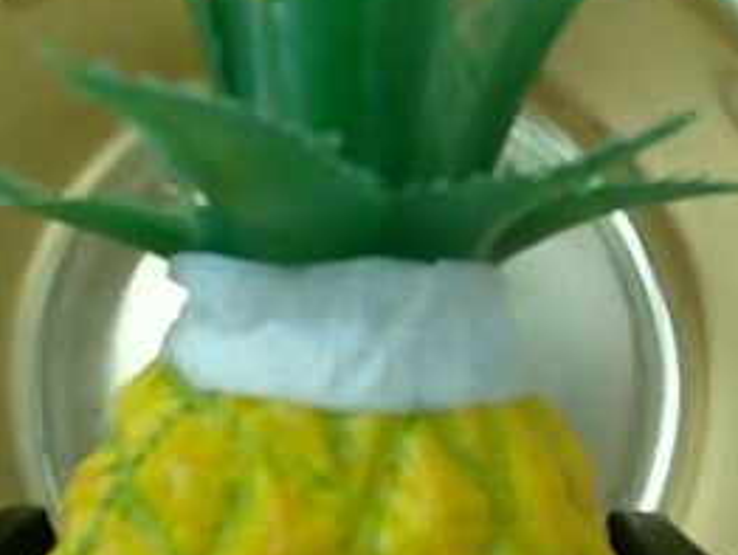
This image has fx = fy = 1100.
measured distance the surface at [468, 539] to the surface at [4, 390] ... 13.4 cm.
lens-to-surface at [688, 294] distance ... 19.5 cm.
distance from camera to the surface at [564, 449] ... 10.0 cm.
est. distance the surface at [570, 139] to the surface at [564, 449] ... 11.5 cm.
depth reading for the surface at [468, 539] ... 8.6 cm.
